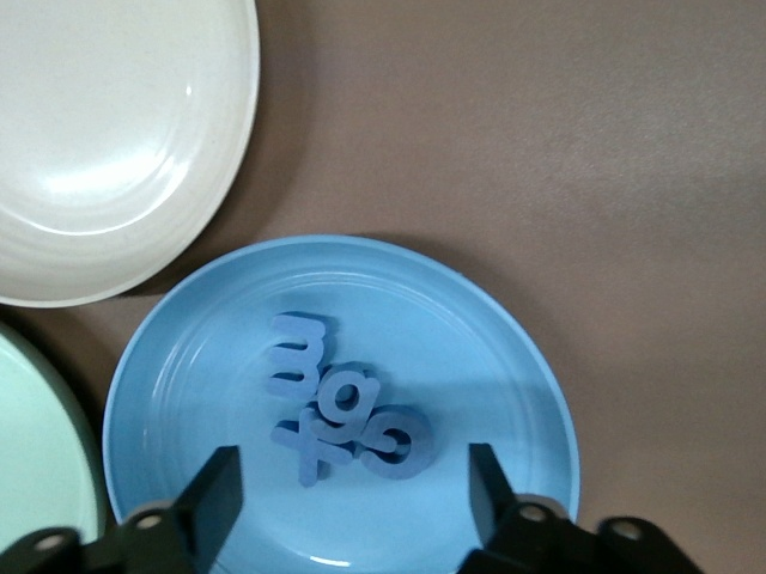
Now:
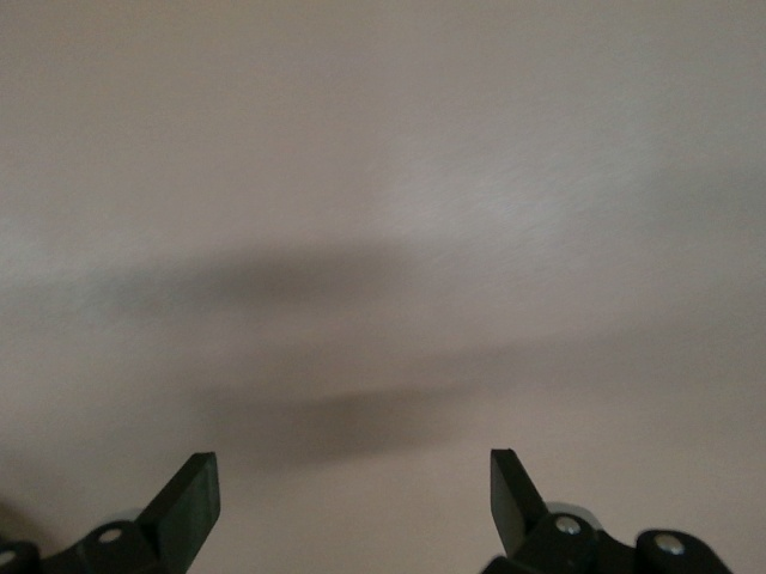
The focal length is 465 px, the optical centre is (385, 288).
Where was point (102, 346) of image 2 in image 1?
[644, 50]
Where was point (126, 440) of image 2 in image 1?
[655, 190]
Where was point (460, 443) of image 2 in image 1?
out of view
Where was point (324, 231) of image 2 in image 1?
out of view
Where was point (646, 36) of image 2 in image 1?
out of view
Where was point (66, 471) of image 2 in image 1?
[564, 234]
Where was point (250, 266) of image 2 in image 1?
out of view
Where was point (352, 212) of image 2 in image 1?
out of view
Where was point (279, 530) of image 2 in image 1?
out of view
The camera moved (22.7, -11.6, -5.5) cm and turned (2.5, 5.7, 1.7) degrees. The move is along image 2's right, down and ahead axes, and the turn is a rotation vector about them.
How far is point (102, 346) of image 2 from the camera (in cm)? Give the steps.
Match in image 1: (644, 50)
Lens distortion: small
Without the rotation = (644, 50) rotated by (-2.5, -5.7, -1.7) degrees = (576, 79)
Shift in x = 576 - 102 = 474 px
Pixels from centre = 576 - 385 = 191 px
Depth = (focal length * move right - pixels from centre * move ahead) / shift = (465 * 22.7 - 191 * (-5.5)) / 474 = (10555.5 - (-1050.5)) / 474 = 11606 / 474 = 24.5 cm
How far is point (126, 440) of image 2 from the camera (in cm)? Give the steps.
Match in image 1: (655, 190)
Lens distortion: small
Without the rotation = (655, 190) rotated by (-2.5, -5.7, -1.7) degrees = (592, 209)
Shift in x = 592 - 126 = 466 px
Pixels from centre = 592 - 385 = 207 px
Depth = (focal length * move right - pixels from centre * move ahead) / shift = (465 * 22.7 - 207 * (-5.5)) / 466 = (10555.5 - (-1138.5)) / 466 = 11694 / 466 = 25.1 cm
